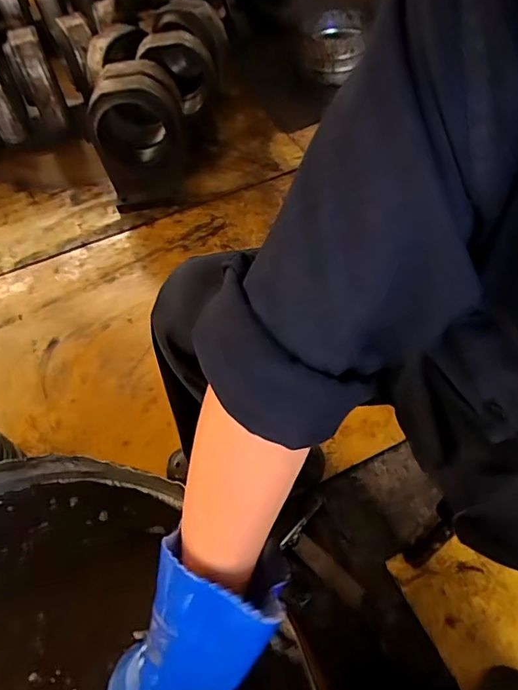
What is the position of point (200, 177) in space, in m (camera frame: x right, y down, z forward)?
(-0.184, -0.530, 1.534)

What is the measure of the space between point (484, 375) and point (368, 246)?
0.420 ft

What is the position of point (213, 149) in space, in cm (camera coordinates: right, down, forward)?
(-15.8, -68.0, 167.9)

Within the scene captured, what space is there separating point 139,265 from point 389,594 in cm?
95.5

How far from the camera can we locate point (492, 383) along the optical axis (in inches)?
11.18

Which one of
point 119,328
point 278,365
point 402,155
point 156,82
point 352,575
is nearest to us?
point 402,155

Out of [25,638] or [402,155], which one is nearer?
[402,155]

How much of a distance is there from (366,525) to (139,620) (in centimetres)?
45.6

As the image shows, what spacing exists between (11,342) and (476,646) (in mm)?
1089

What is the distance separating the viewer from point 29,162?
5.461 feet

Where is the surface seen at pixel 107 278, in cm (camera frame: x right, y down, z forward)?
(-39.3, -17.3, 126.7)

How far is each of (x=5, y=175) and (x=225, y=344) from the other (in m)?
1.713

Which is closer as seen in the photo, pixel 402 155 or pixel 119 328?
pixel 402 155

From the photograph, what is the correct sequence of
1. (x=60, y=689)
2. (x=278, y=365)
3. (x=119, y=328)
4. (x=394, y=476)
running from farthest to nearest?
(x=119, y=328), (x=394, y=476), (x=60, y=689), (x=278, y=365)

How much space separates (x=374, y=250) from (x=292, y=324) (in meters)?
0.058

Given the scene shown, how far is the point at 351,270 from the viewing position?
22.2 centimetres

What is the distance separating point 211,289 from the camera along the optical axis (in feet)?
1.482

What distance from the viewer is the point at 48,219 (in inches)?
57.38

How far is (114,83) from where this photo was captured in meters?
1.329

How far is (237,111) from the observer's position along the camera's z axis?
1856 millimetres

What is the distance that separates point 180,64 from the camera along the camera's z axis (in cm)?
188.8

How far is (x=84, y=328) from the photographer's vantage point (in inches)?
47.42

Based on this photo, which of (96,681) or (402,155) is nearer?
(402,155)
